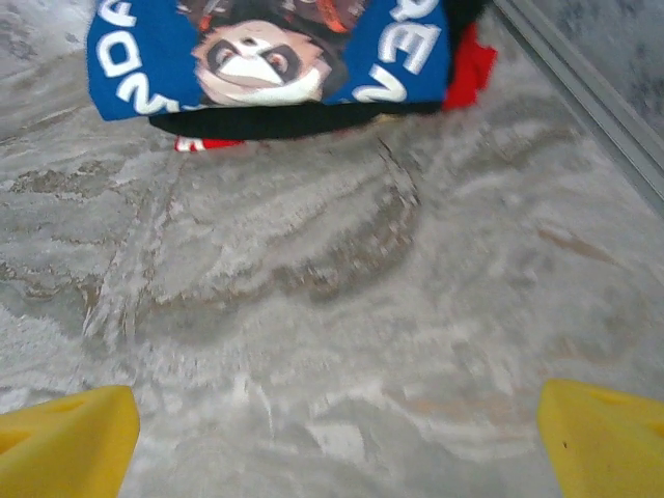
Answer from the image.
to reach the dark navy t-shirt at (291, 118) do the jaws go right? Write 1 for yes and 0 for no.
0
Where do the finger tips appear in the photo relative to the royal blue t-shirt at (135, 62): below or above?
below
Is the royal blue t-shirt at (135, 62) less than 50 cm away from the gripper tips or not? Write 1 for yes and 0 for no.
1
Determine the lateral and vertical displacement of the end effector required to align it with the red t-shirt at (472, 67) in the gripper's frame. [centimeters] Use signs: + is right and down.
[10.4, -6.6]
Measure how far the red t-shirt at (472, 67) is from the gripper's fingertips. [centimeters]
28.8
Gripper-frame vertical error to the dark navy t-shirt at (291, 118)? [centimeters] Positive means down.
-3.1
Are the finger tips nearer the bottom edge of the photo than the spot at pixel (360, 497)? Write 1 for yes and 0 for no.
0
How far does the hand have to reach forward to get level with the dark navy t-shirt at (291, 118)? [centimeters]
25.2
